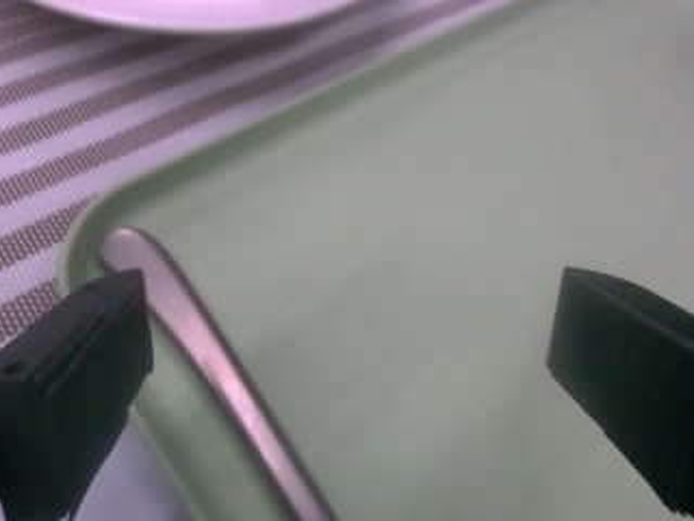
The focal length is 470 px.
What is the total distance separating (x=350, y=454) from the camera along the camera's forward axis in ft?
0.439

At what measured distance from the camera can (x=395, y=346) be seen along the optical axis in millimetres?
152

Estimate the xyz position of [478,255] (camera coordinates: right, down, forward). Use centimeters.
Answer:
(4.7, -0.2, 17.6)

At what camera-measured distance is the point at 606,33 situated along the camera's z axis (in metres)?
0.263

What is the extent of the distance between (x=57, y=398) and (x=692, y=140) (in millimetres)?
276

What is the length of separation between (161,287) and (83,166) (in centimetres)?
5.9

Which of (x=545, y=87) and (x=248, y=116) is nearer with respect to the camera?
(x=248, y=116)

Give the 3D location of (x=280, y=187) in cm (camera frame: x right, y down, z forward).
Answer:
(-2.4, -2.7, 17.1)

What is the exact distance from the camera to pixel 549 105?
0.225m

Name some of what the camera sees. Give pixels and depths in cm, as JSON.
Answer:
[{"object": "handle", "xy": [202, 348], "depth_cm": 13.7}]

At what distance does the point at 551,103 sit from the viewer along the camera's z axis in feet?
0.742

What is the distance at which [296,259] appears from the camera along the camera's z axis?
0.159 meters

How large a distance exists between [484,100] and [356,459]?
163 millimetres

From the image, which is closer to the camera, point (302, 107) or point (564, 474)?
point (564, 474)

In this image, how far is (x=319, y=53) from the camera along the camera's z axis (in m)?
0.213

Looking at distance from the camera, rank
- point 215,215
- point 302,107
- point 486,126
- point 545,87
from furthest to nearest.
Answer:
point 545,87 → point 486,126 → point 302,107 → point 215,215

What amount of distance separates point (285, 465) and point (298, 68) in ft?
0.527

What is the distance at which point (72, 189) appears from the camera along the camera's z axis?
15.6 centimetres
